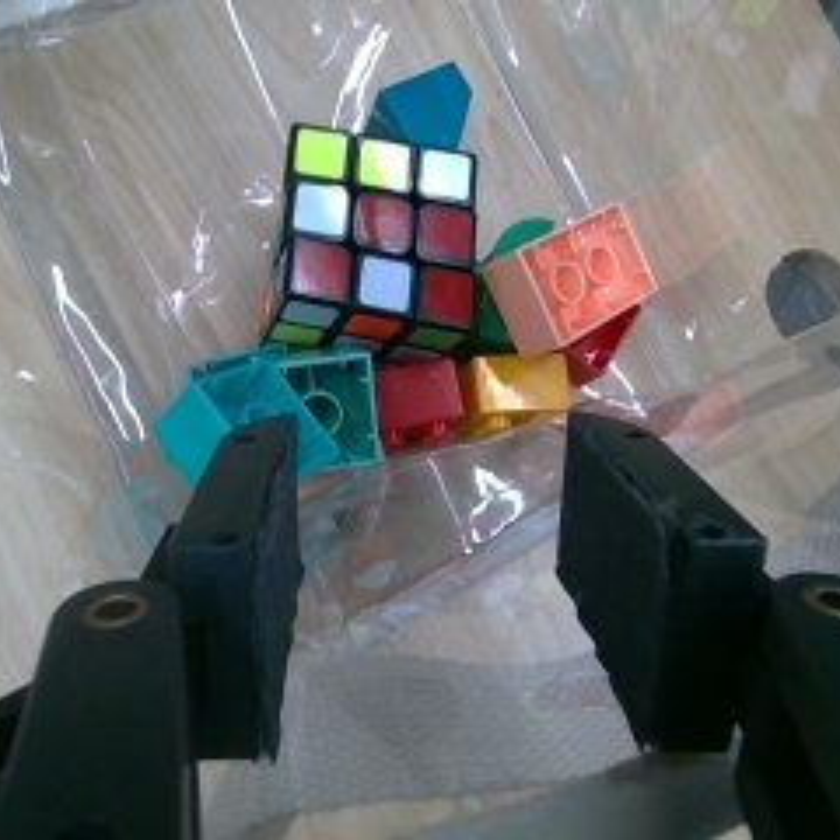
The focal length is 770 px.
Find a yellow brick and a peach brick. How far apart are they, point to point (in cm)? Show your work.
Yellow brick: at (516, 386), depth: about 24.3 cm
Peach brick: at (575, 271), depth: about 23.9 cm
Offset across the image: about 4.0 cm
Depth offset = 24.3 - 23.9 = 0.4 cm
Straight-line distance = sqrt(offset across the image^2 + depth offset^2) = sqrt(4.0^2 + 0.4^2) = 4.0 cm
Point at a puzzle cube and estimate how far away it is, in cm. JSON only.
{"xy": [372, 239], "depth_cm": 21.3}
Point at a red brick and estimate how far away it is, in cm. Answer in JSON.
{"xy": [421, 400], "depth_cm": 23.5}
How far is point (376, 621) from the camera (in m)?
0.251
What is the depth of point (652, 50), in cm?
32.1
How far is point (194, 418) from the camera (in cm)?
22.5
